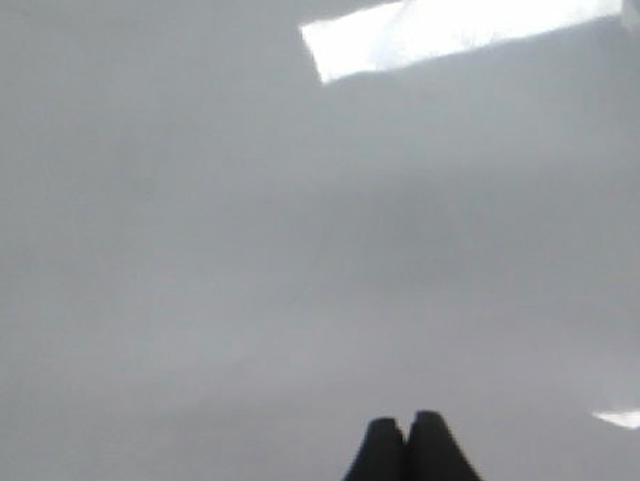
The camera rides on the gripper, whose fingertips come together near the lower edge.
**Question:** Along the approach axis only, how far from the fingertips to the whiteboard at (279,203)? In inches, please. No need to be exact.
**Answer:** 5 in

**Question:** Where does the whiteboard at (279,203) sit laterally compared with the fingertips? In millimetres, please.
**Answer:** left: 42 mm

